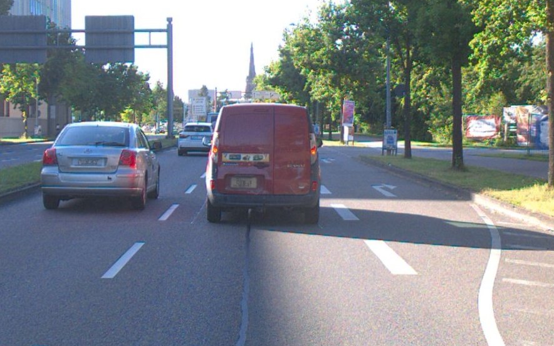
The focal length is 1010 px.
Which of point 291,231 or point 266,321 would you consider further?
point 291,231

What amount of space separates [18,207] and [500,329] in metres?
11.7

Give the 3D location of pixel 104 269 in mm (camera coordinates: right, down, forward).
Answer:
(-1778, 941, 10523)

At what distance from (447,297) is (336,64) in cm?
5920

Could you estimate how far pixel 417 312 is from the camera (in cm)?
830

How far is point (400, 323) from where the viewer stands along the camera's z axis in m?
7.79

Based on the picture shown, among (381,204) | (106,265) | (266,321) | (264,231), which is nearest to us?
(266,321)

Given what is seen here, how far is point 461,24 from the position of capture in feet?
92.6

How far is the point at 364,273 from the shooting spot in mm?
10452

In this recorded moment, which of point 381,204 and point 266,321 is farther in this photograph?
point 381,204

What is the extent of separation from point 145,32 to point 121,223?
173 ft

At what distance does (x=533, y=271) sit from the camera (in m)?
10.6

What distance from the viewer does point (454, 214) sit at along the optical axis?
1702 cm

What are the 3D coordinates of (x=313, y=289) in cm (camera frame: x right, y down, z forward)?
(33, 102, 936)

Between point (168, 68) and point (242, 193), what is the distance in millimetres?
52746

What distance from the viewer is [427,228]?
14.9 meters

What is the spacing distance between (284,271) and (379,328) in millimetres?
2924

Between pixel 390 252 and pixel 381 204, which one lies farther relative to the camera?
pixel 381 204

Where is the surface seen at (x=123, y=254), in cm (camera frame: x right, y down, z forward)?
(-177, 89, 1178)

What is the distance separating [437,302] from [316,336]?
1.83 m

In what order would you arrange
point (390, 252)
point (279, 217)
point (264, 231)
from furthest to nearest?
point (279, 217)
point (264, 231)
point (390, 252)

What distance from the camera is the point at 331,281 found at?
9.82 metres

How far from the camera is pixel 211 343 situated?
732 cm
